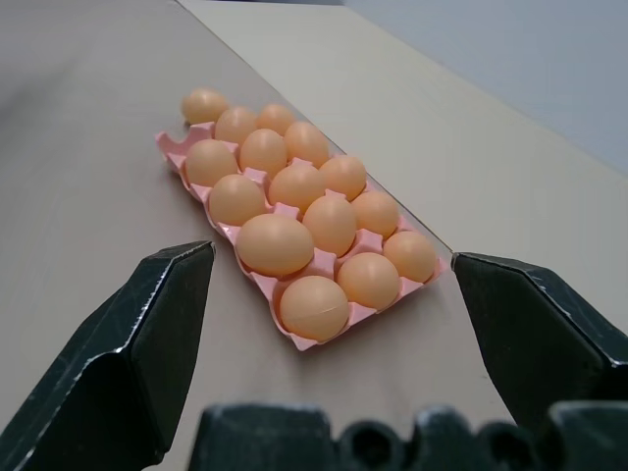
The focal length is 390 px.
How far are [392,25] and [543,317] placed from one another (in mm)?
842

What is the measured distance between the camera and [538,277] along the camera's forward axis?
72mm

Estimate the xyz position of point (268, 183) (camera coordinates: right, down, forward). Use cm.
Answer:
(-3.2, -4.0, 30.9)

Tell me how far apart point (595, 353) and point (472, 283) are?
0.120 feet

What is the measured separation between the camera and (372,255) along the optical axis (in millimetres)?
258

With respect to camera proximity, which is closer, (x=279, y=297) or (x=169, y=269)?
(x=169, y=269)

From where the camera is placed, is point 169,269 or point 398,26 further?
point 398,26

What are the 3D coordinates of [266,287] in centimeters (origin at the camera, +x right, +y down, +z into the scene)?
(-2.6, 3.2, 23.4)

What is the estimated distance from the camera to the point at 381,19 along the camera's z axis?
2.597 ft

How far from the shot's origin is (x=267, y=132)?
331 millimetres

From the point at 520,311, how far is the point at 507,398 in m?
0.019

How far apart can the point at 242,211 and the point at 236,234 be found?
1.7cm

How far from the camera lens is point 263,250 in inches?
9.41

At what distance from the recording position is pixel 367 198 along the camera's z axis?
0.301 meters

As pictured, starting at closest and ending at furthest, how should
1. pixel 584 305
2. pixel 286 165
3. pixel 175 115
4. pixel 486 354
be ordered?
pixel 584 305 < pixel 486 354 < pixel 286 165 < pixel 175 115

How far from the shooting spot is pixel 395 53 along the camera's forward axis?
0.741 meters

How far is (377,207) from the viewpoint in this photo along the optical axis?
0.294 m

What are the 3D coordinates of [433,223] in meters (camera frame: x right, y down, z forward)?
(0.116, -0.010, 0.365)

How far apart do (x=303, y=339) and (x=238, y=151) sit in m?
0.185

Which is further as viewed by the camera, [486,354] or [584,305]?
[486,354]

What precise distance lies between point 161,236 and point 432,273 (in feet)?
0.657

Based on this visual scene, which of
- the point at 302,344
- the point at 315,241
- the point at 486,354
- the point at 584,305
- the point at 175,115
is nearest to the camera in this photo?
the point at 584,305

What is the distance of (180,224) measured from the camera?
0.301 metres
